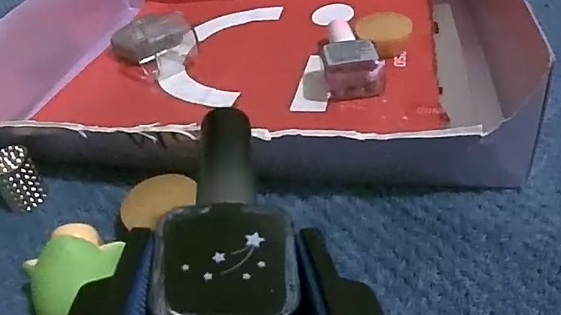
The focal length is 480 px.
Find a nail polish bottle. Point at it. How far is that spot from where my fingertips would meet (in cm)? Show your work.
Where the fingertips would meet: at (227, 252), depth ≈ 12.9 cm
Nail polish bottle: at (354, 69), depth ≈ 25.5 cm
Forward = object depth - fingertip depth = 25.5 - 12.9 = 12.6 cm
Right of the fingertips ≈ 7.1 cm
Down from the fingertips ≈ -6.4 cm
Distance = √(forward² + right² + down²) = √(12.6² + 7.1² + (-6.4)²) = 15.8 cm
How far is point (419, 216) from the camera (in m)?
0.191
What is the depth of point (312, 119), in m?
0.258
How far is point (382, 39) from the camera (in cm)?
28.2
